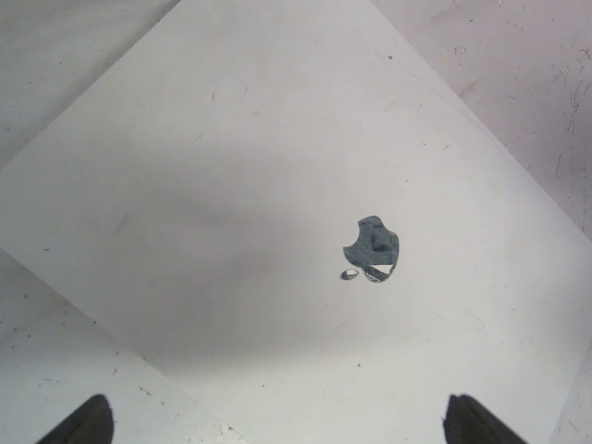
The dark apple logo located at [371, 254] sits 10.1 cm from the gripper's fingertips.
